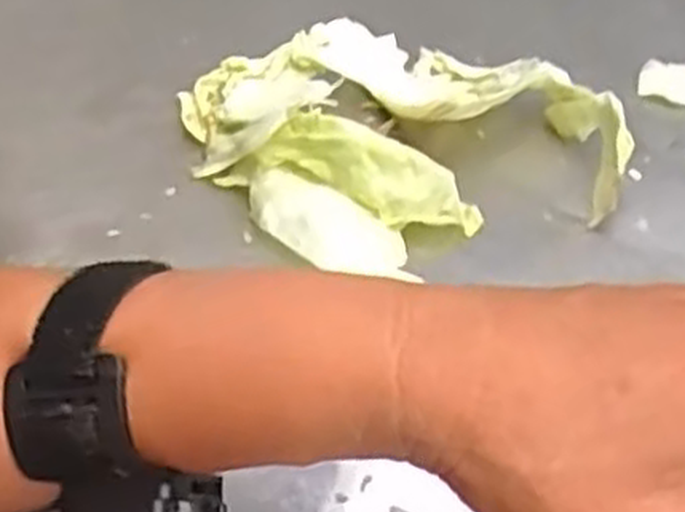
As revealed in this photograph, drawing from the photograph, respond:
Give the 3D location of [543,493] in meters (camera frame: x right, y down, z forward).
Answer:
(0.047, 0.056, 0.237)

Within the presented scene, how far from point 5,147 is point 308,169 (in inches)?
5.89

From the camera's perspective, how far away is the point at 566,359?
0.244 m

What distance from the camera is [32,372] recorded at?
26.3 centimetres

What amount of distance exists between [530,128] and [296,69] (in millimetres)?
134

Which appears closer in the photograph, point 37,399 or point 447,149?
point 37,399

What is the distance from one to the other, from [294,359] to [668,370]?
0.090m

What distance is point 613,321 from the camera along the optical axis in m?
0.250

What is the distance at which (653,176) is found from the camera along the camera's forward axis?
54.3cm

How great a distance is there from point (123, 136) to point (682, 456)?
13.72 inches

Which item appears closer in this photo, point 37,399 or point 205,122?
point 37,399

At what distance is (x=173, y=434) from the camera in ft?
0.857

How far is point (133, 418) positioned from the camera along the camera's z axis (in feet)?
0.854

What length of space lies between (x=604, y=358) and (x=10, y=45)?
0.421 m

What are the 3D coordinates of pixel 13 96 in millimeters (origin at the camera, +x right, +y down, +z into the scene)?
(-172, -83, 517)

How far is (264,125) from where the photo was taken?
1.566 feet

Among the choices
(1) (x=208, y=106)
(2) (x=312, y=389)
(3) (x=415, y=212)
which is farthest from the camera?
(1) (x=208, y=106)

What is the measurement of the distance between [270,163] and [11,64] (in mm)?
172

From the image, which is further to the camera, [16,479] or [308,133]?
[308,133]

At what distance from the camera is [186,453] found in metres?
0.264

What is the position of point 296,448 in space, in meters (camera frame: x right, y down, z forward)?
(-0.012, 0.050, 0.259)

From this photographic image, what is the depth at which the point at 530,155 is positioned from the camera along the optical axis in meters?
0.550

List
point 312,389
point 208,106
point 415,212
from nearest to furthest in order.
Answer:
point 312,389 → point 415,212 → point 208,106
